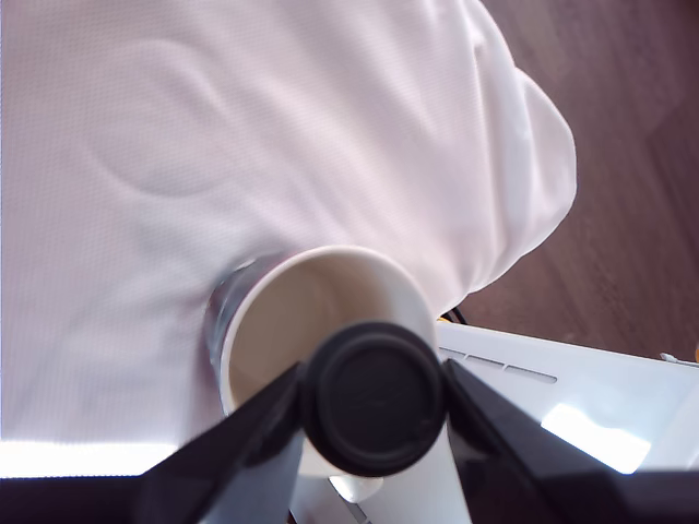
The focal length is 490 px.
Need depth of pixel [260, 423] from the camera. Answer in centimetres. 9.7 cm
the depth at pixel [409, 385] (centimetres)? 11.2 cm
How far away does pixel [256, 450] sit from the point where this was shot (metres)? 0.090 m
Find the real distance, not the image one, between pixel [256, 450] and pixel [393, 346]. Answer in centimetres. 3.7 cm
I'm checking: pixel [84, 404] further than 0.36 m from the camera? no
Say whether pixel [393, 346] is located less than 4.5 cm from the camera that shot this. no
